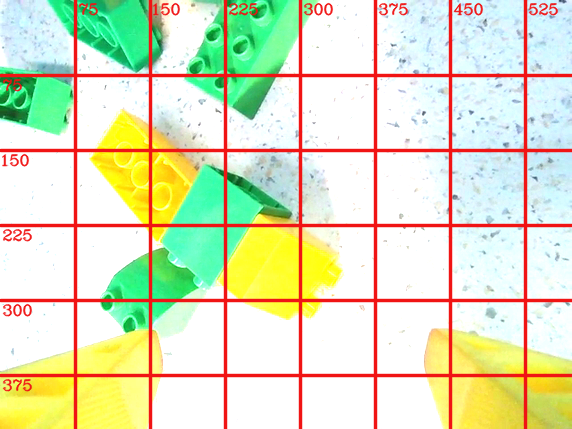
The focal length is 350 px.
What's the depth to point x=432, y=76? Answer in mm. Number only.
139

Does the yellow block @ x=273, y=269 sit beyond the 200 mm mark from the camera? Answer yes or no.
no

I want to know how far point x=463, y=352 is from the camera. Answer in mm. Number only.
75

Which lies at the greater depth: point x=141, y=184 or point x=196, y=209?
point x=141, y=184

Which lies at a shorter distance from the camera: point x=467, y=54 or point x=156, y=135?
point x=467, y=54

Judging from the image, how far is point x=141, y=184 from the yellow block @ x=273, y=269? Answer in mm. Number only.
81

